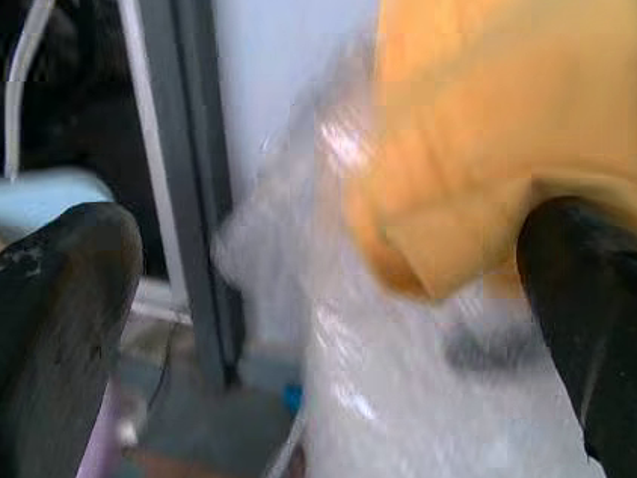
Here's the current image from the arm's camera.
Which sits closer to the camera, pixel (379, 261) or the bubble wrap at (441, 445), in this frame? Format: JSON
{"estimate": "pixel (379, 261)"}
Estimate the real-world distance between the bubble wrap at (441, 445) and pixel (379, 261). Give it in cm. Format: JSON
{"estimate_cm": 13.6}
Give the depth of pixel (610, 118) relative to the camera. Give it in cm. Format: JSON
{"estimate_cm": 9.8}
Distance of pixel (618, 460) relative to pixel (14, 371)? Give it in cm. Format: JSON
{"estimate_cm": 7.1}
